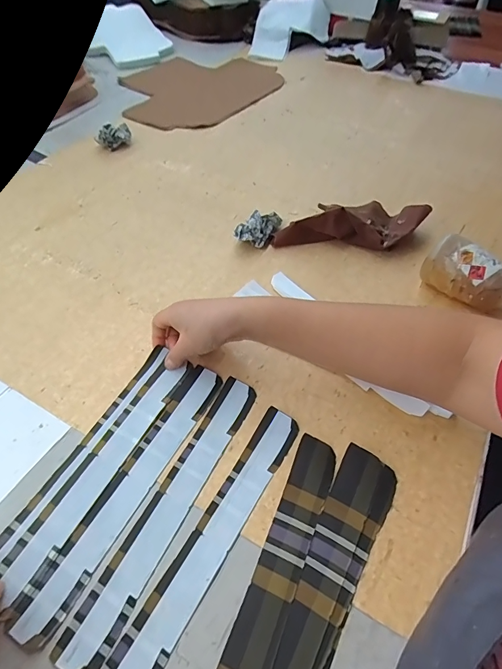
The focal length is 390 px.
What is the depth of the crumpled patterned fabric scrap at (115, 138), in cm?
73.4
